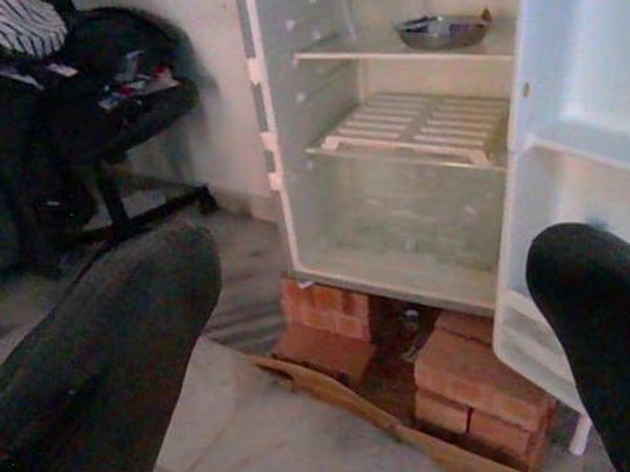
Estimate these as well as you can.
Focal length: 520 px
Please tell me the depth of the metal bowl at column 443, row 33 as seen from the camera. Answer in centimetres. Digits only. 76.7
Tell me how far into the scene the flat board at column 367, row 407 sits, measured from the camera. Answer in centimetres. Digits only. 96.2
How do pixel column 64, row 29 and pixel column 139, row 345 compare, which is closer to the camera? pixel column 139, row 345
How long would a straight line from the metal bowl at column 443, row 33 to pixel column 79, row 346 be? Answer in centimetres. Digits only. 80.1
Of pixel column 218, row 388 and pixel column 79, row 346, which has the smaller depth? pixel column 79, row 346
